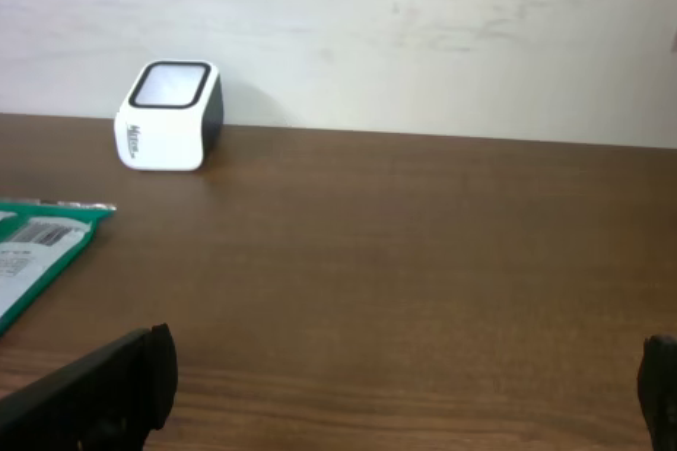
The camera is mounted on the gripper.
<question>From the wrist camera, does the pale green packet @ (6, 241) show up left or right of the gripper?</question>
<answer>The pale green packet @ (6, 241)? left.</answer>
